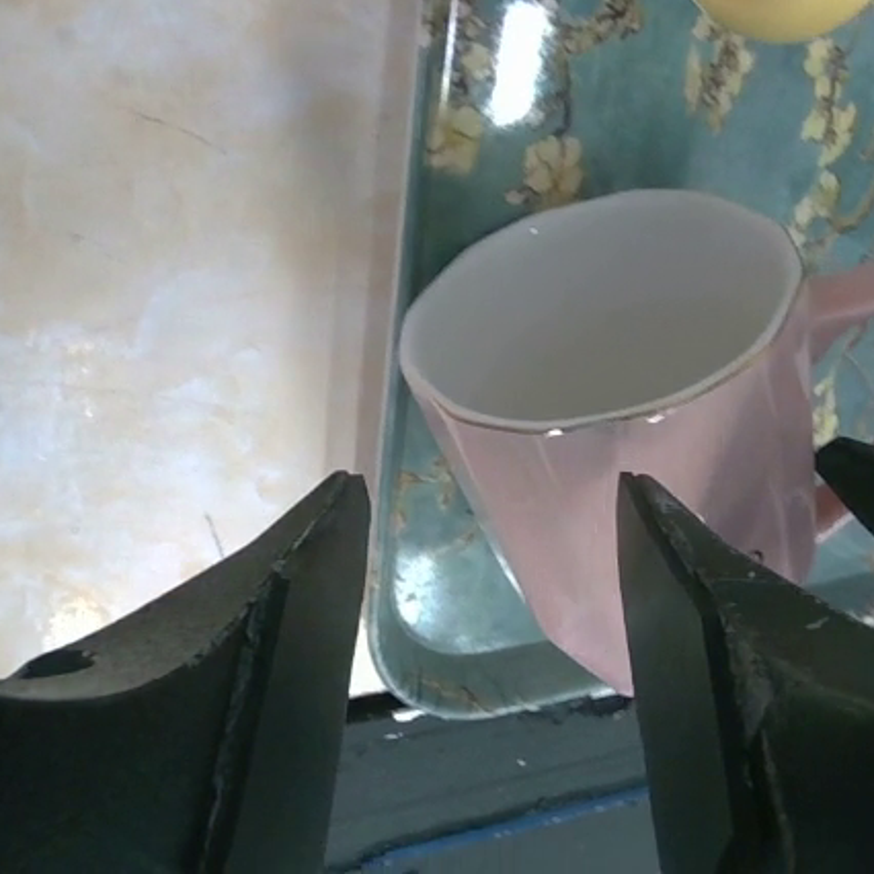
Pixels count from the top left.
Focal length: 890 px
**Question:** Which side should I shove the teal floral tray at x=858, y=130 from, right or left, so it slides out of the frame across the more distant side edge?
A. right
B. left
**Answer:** A

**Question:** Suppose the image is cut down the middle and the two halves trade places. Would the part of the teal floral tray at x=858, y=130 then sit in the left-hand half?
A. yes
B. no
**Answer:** A

